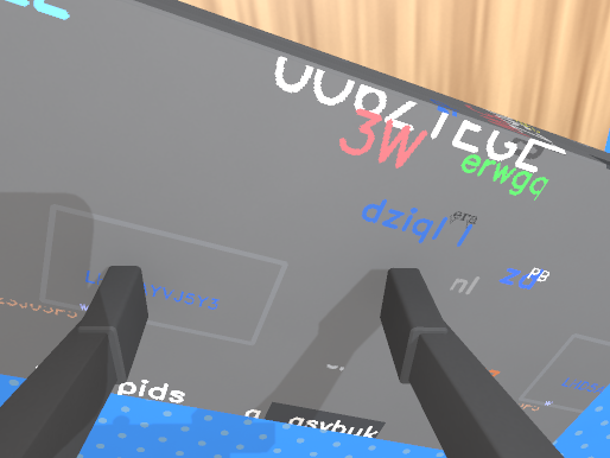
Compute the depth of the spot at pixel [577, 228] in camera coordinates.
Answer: 119 millimeters
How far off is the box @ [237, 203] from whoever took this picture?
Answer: 105 millimeters
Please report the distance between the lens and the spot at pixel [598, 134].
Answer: 135 millimeters
